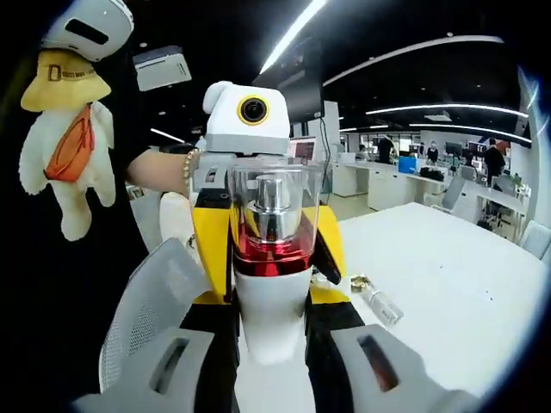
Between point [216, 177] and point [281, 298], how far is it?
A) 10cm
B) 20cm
A) 10cm
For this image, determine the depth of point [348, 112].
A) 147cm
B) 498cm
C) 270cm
B) 498cm
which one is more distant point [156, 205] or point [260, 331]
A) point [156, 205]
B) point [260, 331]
A) point [156, 205]
